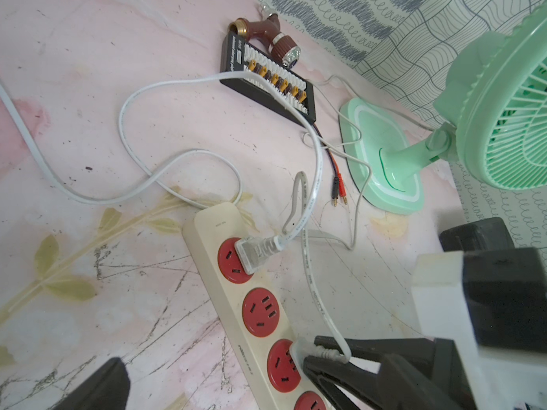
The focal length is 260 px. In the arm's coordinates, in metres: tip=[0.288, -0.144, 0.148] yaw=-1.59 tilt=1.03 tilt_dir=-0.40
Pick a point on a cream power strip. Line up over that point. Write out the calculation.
Cream power strip: at (294, 408)
Where the gripper would land: (161, 365)
Error right in the picture ≈ 0.103 m
Error up in the picture ≈ -0.029 m
Picture right, in the arm's axes = (cos(yaw), sin(yaw)) = (cos(-1.59), sin(-1.59)) = (-0.019, -1.000)
Picture up, in the arm's axes = (-sin(yaw), cos(yaw)) = (1.000, -0.019)
Move = error right * picture right + error up * picture up = 0.103 * (-0.019, -1.000) + (-0.029) * (1.000, -0.019) = (-0.031, -0.102) m
Goal = tip + move = (0.288, -0.144) + (-0.031, -0.102) = (0.257, -0.246) m
Length of the move = sqrt((-0.031)^2 + (-0.102)^2) = 0.107 m
Lined up already (within 0.02 m)? 0.107 >= 0.02, so no
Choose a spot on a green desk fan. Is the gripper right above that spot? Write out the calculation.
Green desk fan: at (535, 102)
Where the gripper would land: (161, 365)
Error right in the picture ≈ 0.276 m
Error up in the picture ≈ 0.215 m
Picture right, in the arm's axes = (cos(yaw), sin(yaw)) = (cos(-1.59), sin(-1.59)) = (-0.019, -1.000)
Picture up, in the arm's axes = (-sin(yaw), cos(yaw)) = (1.000, -0.019)
Move = error right * picture right + error up * picture up = 0.276 * (-0.019, -1.000) + 0.215 * (1.000, -0.019) = (0.210, -0.280) m
Goal = tip + move = (0.288, -0.144) + (0.210, -0.280) = (0.498, -0.424) m
Length of the move = sqrt(0.210^2 + (-0.280)^2) = 0.350 m
Lined up (within 0.02 m)? 0.350 >= 0.02, so no
